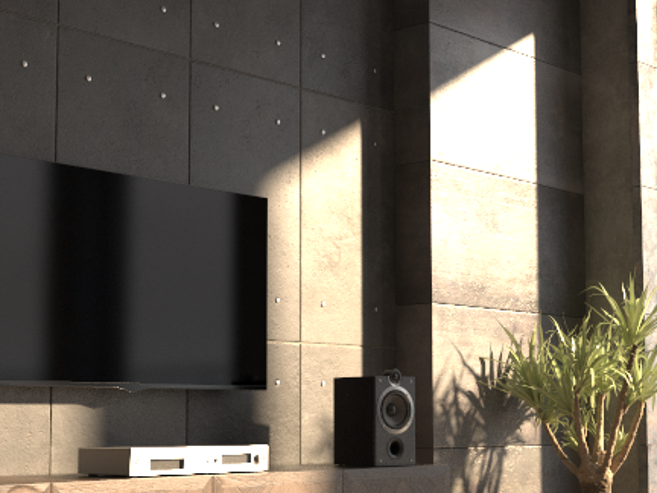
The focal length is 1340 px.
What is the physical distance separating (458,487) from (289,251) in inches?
49.5

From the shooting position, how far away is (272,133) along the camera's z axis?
5.24 metres

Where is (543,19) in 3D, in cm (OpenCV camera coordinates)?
(102, -108, 638)

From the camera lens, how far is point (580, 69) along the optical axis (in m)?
6.59

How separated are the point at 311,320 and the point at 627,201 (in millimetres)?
1880

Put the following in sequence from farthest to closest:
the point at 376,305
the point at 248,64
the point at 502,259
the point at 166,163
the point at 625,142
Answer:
the point at 625,142 → the point at 502,259 → the point at 376,305 → the point at 248,64 → the point at 166,163

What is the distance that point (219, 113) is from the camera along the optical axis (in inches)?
198

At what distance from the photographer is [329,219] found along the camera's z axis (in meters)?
5.44

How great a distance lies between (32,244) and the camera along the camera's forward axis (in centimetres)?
427

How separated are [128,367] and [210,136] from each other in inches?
38.4

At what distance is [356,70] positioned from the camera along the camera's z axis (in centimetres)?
565

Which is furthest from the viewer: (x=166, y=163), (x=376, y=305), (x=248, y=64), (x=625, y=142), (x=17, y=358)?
(x=625, y=142)

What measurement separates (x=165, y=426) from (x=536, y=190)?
232 cm

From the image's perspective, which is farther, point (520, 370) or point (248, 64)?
point (520, 370)

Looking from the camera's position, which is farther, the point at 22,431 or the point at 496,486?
the point at 496,486

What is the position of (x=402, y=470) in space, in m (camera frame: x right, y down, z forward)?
(0.27, 0.81, 4.83)

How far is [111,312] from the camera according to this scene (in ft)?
14.7

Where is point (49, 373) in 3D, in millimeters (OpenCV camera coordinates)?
(-886, 405, 4277)

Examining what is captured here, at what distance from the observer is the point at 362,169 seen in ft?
18.4

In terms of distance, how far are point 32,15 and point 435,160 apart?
1.91 m

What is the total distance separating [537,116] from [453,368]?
137cm

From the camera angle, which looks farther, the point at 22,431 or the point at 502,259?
the point at 502,259

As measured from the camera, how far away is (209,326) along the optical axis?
4793mm
